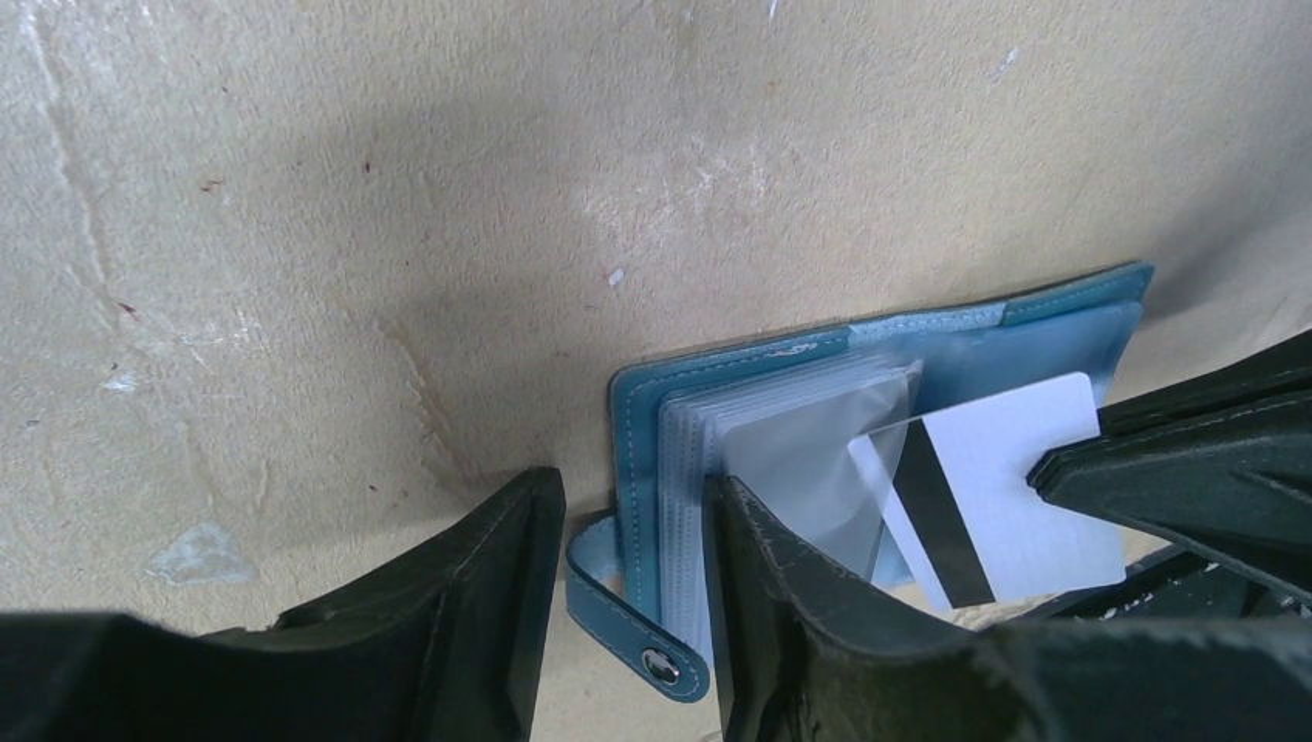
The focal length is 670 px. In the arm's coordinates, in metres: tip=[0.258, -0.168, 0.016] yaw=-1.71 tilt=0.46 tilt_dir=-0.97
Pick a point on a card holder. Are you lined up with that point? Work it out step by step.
Card holder: pixel (633, 418)
Going straight down, the gripper lands at: (624, 470)
Error right in the picture: about 0.002 m
Error up in the picture: about 0.013 m
Picture right, in the arm's axes = (cos(yaw), sin(yaw)) = (cos(-1.71), sin(-1.71)) = (-0.139, -0.990)
Picture up, in the arm's axes = (-sin(yaw), cos(yaw)) = (0.990, -0.139)
Move = error right * picture right + error up * picture up = 0.002 * (-0.139, -0.990) + 0.013 * (0.990, -0.139) = (0.013, -0.004) m
Goal = tip + move = (0.258, -0.168) + (0.013, -0.004) = (0.271, -0.172) m
Length of the move = sqrt(0.013^2 + (-0.004)^2) = 0.014 m
Lined up (within 0.02 m)? 0.014 < 0.02, so yes
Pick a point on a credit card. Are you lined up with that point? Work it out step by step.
Credit card: pixel (1020, 518)
Going straight down, the gripper lands at: (624, 470)
Error right in the picture: about 0.098 m
Error up in the picture: about -0.022 m
Picture right, in the arm's axes = (cos(yaw), sin(yaw)) = (cos(-1.71), sin(-1.71)) = (-0.139, -0.990)
Picture up, in the arm's axes = (-sin(yaw), cos(yaw)) = (0.990, -0.139)
Move = error right * picture right + error up * picture up = 0.098 * (-0.139, -0.990) + (-0.022) * (0.990, -0.139) = (-0.035, -0.094) m
Goal = tip + move = (0.258, -0.168) + (-0.035, -0.094) = (0.223, -0.262) m
Length of the move = sqrt((-0.035)^2 + (-0.094)^2) = 0.100 m
Lined up (within 0.02 m)? 0.100 >= 0.02, so no
